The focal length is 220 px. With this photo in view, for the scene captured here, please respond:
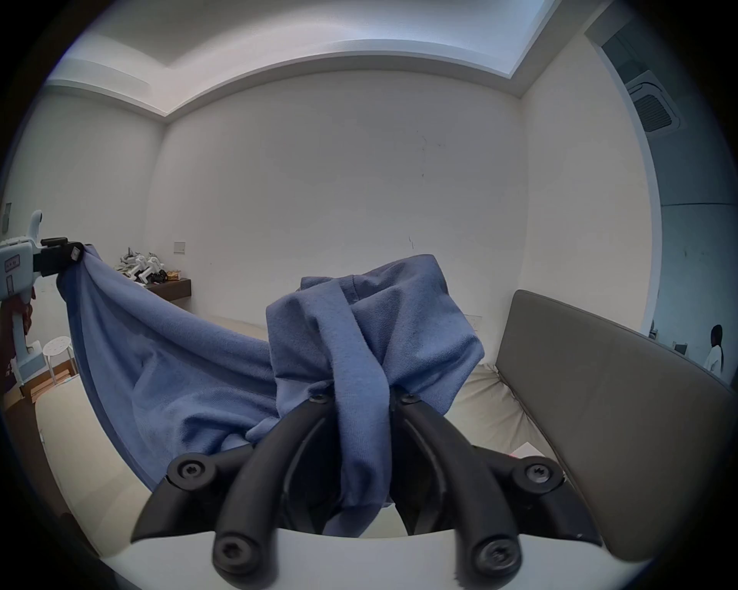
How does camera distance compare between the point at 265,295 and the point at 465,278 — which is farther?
the point at 265,295

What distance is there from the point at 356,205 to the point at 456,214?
21.77 inches

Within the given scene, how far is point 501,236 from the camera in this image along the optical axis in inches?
42.12

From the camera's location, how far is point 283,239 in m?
1.22

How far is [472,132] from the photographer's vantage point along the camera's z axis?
3.196 ft

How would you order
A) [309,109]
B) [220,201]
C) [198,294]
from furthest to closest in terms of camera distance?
[198,294], [220,201], [309,109]

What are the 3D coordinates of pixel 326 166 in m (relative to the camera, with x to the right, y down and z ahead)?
(-0.249, -0.755, 1.117)

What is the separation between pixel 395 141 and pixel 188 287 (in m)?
1.82

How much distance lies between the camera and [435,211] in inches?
43.19

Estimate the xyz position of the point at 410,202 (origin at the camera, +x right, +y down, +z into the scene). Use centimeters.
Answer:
(22.4, -50.6, 110.5)

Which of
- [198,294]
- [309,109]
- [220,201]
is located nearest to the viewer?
[309,109]

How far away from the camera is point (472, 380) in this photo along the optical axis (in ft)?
3.36

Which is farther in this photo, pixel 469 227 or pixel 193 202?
pixel 193 202

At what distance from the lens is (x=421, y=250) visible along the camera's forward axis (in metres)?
1.15

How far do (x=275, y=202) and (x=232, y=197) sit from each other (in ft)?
1.23

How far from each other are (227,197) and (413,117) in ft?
4.36

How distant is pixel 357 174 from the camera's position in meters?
1.11

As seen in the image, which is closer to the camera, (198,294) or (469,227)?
(469,227)

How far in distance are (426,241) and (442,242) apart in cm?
9.0

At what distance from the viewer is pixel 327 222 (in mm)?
1176

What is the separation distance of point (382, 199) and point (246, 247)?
913 mm

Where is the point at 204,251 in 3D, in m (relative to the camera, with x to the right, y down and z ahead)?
(-1.232, -0.325, 1.309)

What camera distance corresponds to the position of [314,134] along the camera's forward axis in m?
1.08
